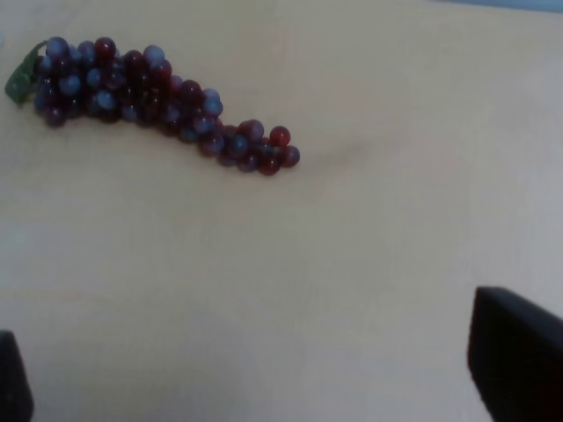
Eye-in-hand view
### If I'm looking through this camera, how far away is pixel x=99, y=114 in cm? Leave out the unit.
51.7

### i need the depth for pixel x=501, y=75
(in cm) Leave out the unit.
51.1

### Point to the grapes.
x=158, y=100

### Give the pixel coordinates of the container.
No container in view.

